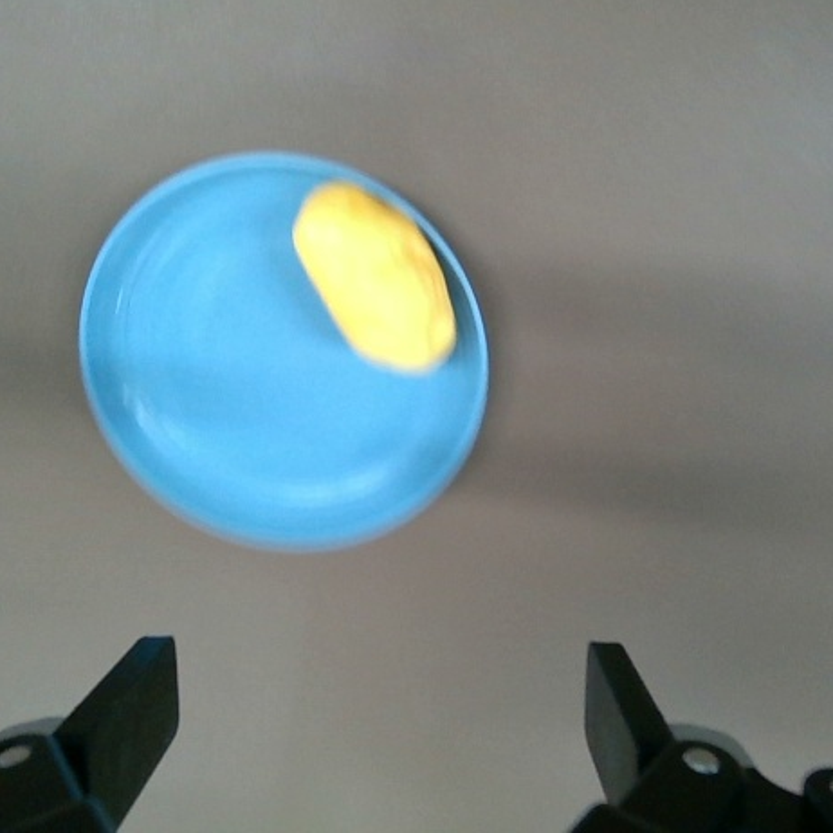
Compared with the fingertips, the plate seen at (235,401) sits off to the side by 3.6 inches left.
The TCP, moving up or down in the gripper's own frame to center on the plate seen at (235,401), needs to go 1.5 inches up.
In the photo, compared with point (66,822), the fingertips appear higher.
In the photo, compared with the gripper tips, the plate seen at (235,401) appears higher.
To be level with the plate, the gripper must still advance 8.3 inches.
